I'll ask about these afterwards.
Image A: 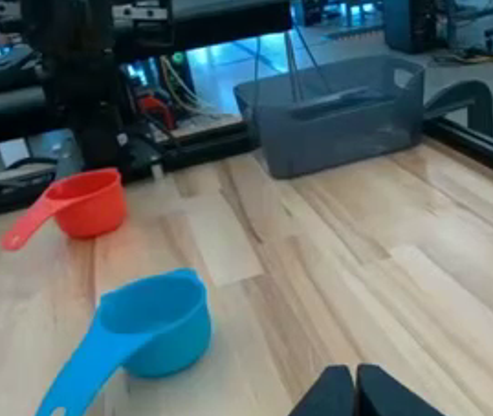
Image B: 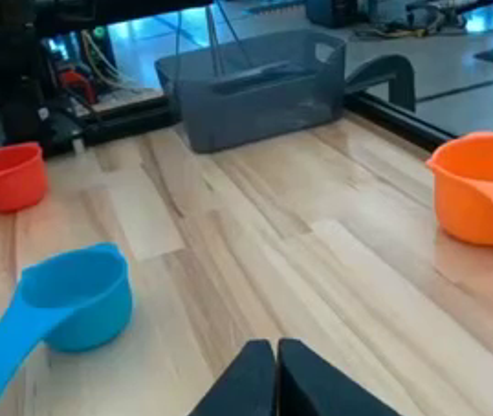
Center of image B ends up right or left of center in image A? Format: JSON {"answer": "right"}
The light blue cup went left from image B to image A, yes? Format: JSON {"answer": "no"}
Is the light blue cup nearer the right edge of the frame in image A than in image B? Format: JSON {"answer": "yes"}
